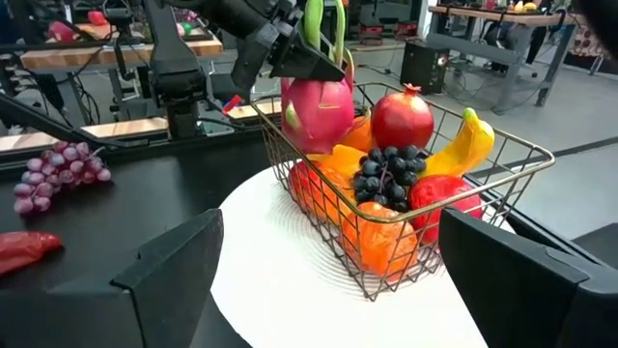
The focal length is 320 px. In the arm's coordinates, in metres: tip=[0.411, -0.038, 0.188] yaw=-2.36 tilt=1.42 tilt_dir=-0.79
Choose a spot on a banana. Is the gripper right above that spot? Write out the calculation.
Banana: at (466, 145)
Where the gripper would land: below the image
Error right in the image ≈ 0.156 m
Error up in the image ≈ 0.211 m
Image right, in the arm's axes = (cos(yaw), sin(yaw)) = (cos(-2.36), sin(-2.36)) = (-0.710, -0.704)
Image up, in the arm's axes = (-sin(yaw), cos(yaw)) = (0.704, -0.710)
Move = error right * image right + error up * image up = 0.156 * (-0.710, -0.704) + 0.211 * (0.704, -0.710) = (0.038, -0.260) m
New position = tip + move = (0.411, -0.038) + (0.038, -0.260) = (0.449, -0.298) m
Distance to move = sqrt(0.038^2 + (-0.260)^2) = 0.263 m
Lined up (within 0.02 m)? 0.263 >= 0.02, so no
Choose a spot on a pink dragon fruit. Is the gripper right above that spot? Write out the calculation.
Pink dragon fruit: at (317, 110)
Where the gripper would land: below the image
Error right in the image ≈ 0.001 m
Error up in the image ≈ 0.231 m
Image right, in the arm's axes = (cos(yaw), sin(yaw)) = (cos(-2.36), sin(-2.36)) = (-0.710, -0.704)
Image up, in the arm's axes = (-sin(yaw), cos(yaw)) = (0.704, -0.710)
Move = error right * image right + error up * image up = 0.001 * (-0.710, -0.704) + 0.231 * (0.704, -0.710) = (0.162, -0.165) m
New position = tip + move = (0.411, -0.038) + (0.162, -0.165) = (0.573, -0.203) m
Distance to move = sqrt(0.162^2 + (-0.165)^2) = 0.231 m
Lined up (within 0.02 m)? 0.231 >= 0.02, so no
